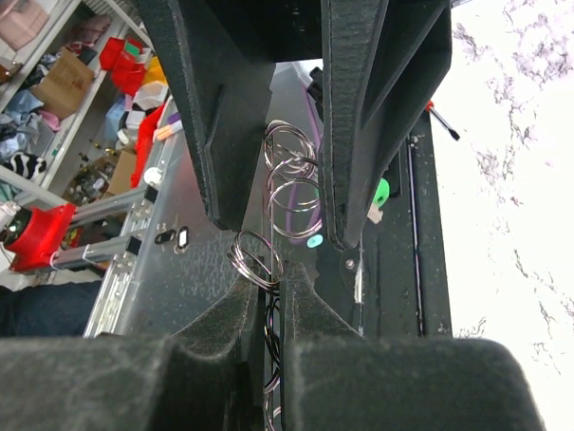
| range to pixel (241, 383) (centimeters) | 6.8 |
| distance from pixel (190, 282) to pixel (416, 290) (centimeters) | 35.0 |
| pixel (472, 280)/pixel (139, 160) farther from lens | pixel (139, 160) |
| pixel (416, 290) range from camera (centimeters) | 39.2 |
